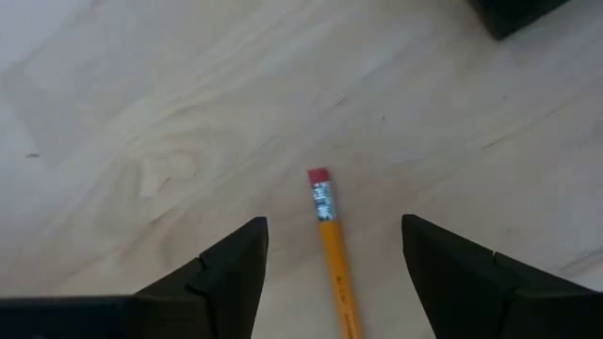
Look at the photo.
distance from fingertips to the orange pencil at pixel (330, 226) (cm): 0.5
